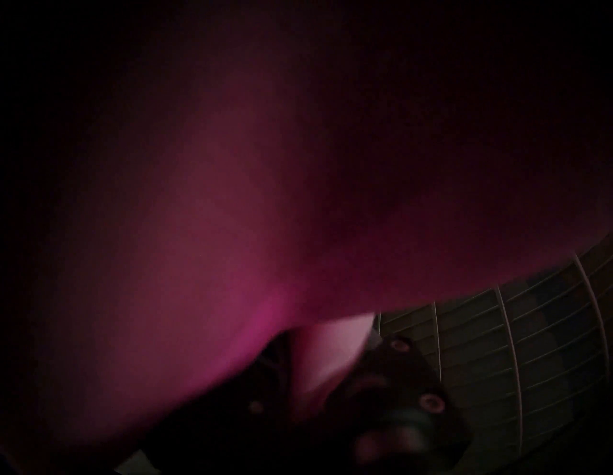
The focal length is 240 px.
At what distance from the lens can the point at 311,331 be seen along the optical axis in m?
0.07

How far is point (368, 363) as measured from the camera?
0.07m

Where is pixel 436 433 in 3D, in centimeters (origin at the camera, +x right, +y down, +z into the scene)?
(3.2, 4.8, 4.4)

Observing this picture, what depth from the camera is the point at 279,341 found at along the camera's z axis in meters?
0.08

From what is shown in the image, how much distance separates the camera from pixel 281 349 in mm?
76

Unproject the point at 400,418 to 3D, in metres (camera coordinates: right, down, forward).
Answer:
(0.022, 0.043, 0.046)

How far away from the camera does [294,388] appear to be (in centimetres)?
6.6

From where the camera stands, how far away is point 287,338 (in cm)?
7.7

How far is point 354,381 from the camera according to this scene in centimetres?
6.0

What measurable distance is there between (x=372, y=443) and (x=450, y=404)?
0.089 ft

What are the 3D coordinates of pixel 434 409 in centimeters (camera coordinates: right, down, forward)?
(3.4, 4.5, 5.0)

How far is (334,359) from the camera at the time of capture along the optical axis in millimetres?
69

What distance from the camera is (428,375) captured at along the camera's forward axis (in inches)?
2.40
